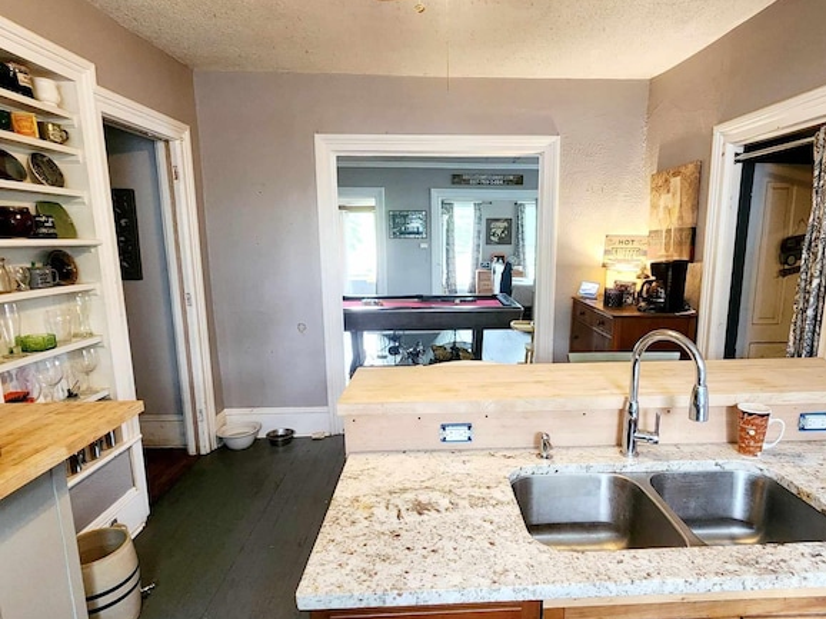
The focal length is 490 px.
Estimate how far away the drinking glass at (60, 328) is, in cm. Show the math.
Opposite edges: (58, 306), (58, 346)
True size ≈ 18.2 cm
Apparent size = 346 - 306 = 40 px
Depth = focal length · true size / apparent size = 490 · 18.2 / 40 = 222.9 cm
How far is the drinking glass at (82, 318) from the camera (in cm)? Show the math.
Opposite edges: (81, 293), (83, 338)
True size ≈ 21.4 cm
Apparent size = √((83 - 81)² + (338 - 293)²) = 45 px
Depth = focal length · true size / apparent size = 490 · 21.4 / 45 = 233.0 cm
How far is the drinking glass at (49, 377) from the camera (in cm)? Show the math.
Opposite edges: (49, 359), (52, 401)
True size ≈ 18.4 cm
Apparent size = √((52 - 49)² + (401 - 359)²) = 42 px
Depth = focal length · true size / apparent size = 490 · 18.4 / 42 = 214.7 cm
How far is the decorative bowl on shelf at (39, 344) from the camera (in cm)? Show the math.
Opposite edges: (16, 344), (56, 339)
True size ≈ 16.7 cm
Apparent size = √((56 - 16)² + (344 - 339)²) = 40 px
Depth = focal length · true size / apparent size = 490 · 16.7 / 40 = 204.6 cm
